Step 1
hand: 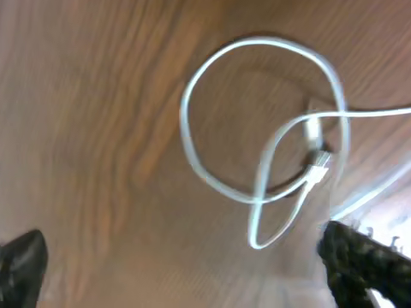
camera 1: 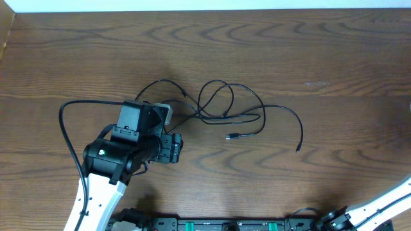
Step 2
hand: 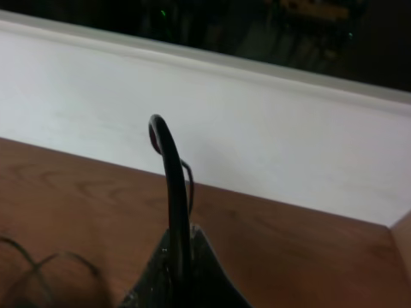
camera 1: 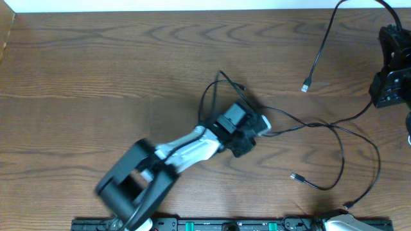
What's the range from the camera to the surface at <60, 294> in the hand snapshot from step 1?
~38.1cm.

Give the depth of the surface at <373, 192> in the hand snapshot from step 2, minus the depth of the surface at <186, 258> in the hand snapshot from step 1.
49.7cm.

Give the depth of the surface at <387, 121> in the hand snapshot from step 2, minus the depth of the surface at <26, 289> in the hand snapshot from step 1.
56.0cm.

